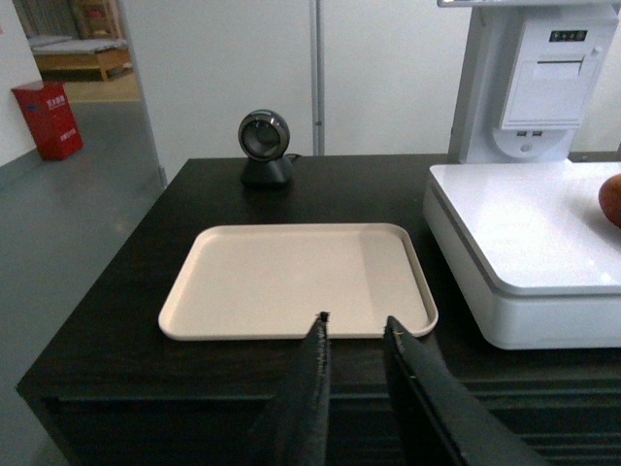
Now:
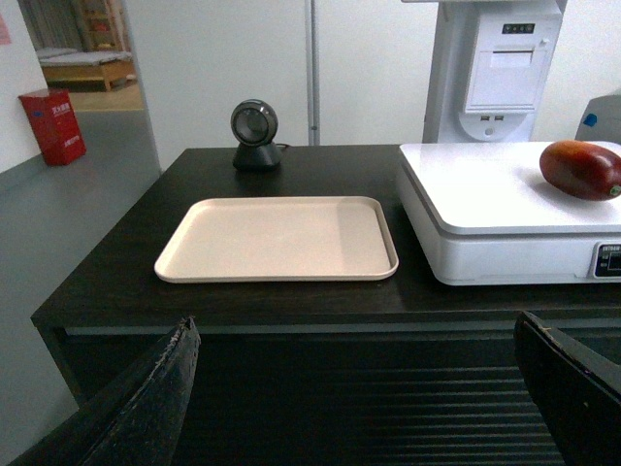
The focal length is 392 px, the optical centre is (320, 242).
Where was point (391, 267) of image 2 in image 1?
[430, 321]
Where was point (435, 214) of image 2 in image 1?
[486, 266]
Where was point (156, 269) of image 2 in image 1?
[161, 322]
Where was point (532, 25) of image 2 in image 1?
[584, 32]
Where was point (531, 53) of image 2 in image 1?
[580, 64]
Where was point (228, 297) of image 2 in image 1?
[245, 359]
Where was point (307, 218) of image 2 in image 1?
[327, 251]
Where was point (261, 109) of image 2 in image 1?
[271, 120]
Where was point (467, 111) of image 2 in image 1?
[503, 127]
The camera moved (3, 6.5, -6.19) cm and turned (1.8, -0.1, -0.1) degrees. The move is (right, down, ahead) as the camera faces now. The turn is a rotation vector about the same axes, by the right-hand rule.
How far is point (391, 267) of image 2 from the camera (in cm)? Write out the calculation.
Same point in image 1: (430, 321)
Lens distortion: small
Corrected for the turn = (430, 321) rotated by (-1.8, 0.1, 0.1) degrees = (431, 334)
Shift in y = 334 − 267 = 67 px
Pixels from centre = 334 − 242 = 92 px
Depth = (focal length × move down − pixels from centre × move ahead) ÷ shift = (392 × 6.5 − 92 × (-6.19)) ÷ 67 = (2548 − (-569.48)) ÷ 67 = 3117.48 ÷ 67 = 46.5 cm
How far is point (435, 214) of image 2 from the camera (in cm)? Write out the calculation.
Same point in image 1: (486, 266)
Lens distortion: small
Corrected for the turn = (486, 266) rotated by (-1.8, 0.1, 0.1) degrees = (487, 279)
Shift in y = 279 − 214 = 65 px
Pixels from centre = 279 − 242 = 37 px
Depth = (focal length × move down − pixels from centre × move ahead) ÷ shift = (392 × 6.5 − 37 × (-6.19)) ÷ 65 = (2548 − (-229.03)) ÷ 65 = 2777.03 ÷ 65 = 42.7 cm
